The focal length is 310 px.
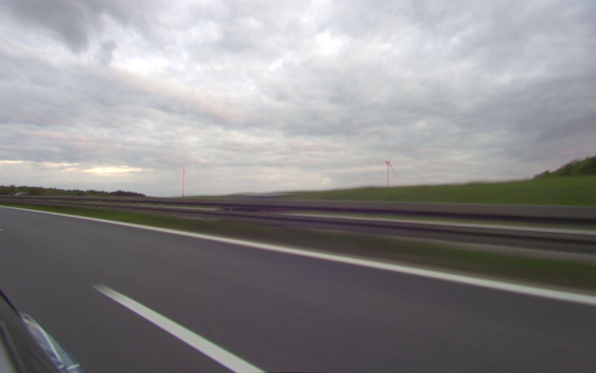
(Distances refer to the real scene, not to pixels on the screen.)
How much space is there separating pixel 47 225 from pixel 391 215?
48.3 ft

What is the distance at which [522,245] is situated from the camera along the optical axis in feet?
17.0

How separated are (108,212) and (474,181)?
27.2 meters

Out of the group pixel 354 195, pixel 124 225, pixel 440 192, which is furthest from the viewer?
pixel 354 195

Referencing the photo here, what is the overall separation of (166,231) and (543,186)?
22779mm

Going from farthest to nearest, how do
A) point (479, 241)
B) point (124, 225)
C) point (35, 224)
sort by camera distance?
point (35, 224)
point (124, 225)
point (479, 241)

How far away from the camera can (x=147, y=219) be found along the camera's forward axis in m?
14.5

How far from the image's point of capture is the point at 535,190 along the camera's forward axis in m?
20.1

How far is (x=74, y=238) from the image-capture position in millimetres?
9855

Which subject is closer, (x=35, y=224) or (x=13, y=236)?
(x=13, y=236)

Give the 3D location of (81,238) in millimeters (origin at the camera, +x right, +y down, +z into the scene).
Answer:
(-6670, 1629, 9734)

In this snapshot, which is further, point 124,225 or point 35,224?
point 35,224

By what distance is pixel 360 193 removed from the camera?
93.0 ft

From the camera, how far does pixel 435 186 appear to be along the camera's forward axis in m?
26.6

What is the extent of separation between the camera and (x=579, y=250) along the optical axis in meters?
4.71

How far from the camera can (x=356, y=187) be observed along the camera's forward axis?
3131cm

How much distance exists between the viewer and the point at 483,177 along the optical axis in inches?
966

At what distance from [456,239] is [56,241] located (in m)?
10.7

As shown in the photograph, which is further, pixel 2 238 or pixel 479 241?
pixel 2 238

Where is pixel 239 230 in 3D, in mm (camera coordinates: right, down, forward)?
(-1952, 1572, 11180)

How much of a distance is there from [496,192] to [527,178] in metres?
3.60

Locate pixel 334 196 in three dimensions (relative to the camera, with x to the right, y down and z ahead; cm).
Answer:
(395, 100, 2951)

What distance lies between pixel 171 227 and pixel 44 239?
3.97 m
